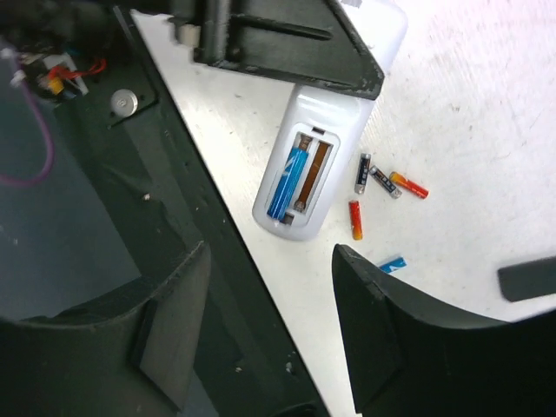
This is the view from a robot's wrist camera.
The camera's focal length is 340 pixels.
Query: Lateral shift needed to align the end effector with the batteries at 287,182? A rough figure will do. Spell it out.
Result: right: one centimetre
